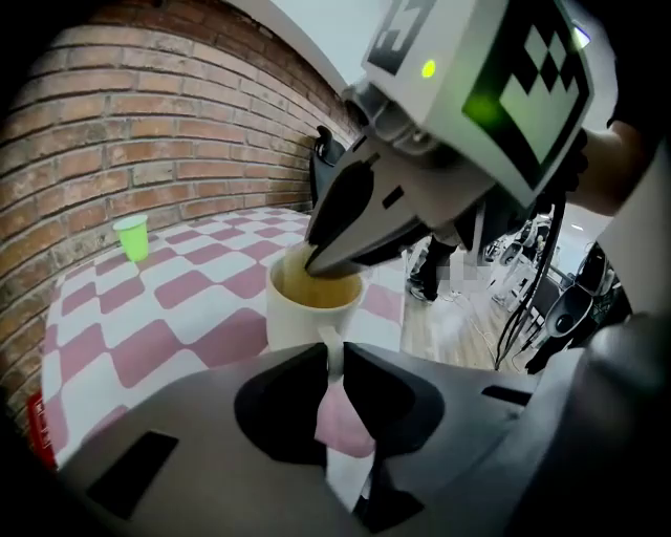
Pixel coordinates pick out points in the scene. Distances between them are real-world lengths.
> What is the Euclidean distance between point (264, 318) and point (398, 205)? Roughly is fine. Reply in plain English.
The distance is about 197 mm.
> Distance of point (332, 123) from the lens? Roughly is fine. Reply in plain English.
810 mm or so.
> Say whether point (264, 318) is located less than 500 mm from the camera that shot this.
yes
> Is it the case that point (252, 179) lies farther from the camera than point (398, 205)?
yes
